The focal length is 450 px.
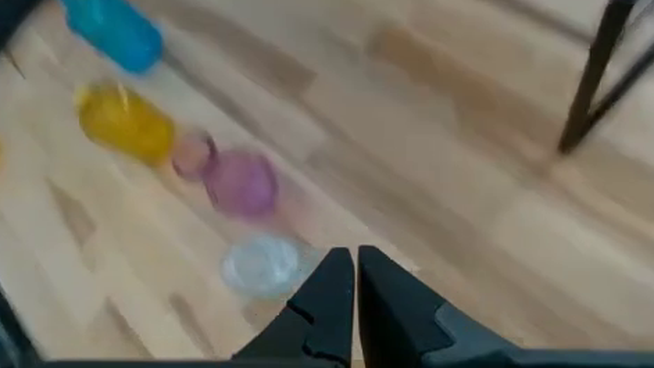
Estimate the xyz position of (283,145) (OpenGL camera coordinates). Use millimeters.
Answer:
(-42, 38, -436)

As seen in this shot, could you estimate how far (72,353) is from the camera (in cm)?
44.1

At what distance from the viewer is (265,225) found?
416 millimetres

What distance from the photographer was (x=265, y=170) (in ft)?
1.273

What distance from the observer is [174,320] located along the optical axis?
1.370 feet

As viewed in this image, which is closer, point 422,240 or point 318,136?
point 422,240

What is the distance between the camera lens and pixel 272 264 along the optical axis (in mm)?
324

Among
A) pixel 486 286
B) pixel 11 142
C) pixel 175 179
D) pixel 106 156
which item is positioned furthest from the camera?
pixel 11 142

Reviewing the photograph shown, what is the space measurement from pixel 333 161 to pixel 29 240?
372 mm

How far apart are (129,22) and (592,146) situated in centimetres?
46.2

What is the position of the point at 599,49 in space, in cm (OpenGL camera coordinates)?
(13.6, 6.7, -22.9)

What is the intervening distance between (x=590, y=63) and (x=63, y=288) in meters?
0.511

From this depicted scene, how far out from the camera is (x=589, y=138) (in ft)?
1.155

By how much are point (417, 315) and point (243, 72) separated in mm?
441

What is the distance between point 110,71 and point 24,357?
33.4cm

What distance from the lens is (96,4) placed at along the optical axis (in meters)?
0.450

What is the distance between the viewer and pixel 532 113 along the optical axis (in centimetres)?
37.1

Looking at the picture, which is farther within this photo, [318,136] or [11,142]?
[11,142]

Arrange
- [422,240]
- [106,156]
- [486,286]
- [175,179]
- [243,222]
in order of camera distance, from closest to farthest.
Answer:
1. [486,286]
2. [422,240]
3. [243,222]
4. [175,179]
5. [106,156]

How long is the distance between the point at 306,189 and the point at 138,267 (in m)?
0.192

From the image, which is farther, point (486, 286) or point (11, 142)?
point (11, 142)

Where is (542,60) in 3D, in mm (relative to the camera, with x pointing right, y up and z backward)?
(179, 103, -382)

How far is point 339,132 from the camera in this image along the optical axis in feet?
1.379
